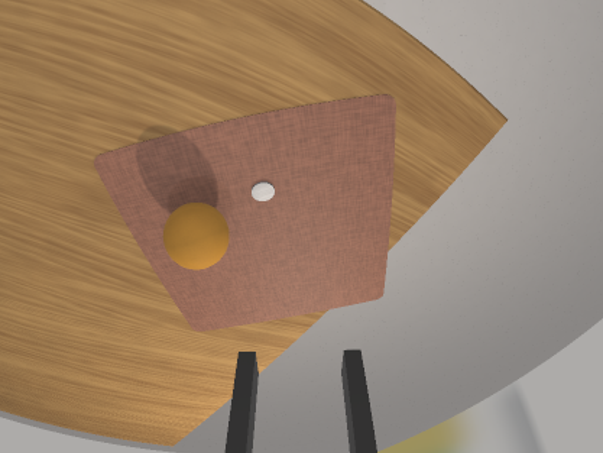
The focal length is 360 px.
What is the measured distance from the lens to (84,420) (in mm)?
673

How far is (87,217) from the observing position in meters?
0.297

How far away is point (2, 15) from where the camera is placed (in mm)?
162

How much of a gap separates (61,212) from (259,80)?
0.218 m

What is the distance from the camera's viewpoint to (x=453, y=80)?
26.2 centimetres

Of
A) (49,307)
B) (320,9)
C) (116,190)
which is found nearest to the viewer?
(320,9)

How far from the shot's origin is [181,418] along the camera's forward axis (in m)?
0.688

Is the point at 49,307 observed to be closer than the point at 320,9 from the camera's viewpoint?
No

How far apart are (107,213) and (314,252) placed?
20.9 cm

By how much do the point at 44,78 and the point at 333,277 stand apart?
1.137ft

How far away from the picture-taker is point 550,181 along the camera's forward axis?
4.724 feet

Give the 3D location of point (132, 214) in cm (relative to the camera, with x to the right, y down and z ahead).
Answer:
(-15.3, -1.2, 30.4)

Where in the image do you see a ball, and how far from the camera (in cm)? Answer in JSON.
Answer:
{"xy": [195, 236], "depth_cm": 26.9}

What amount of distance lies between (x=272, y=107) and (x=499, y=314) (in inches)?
101.34

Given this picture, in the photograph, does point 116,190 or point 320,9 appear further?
point 116,190

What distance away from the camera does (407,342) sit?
2.268m

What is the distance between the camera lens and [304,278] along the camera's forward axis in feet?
1.317

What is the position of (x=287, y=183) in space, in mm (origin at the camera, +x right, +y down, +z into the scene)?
(-12, -37, 309)

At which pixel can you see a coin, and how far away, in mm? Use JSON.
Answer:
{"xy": [262, 191], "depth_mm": 309}
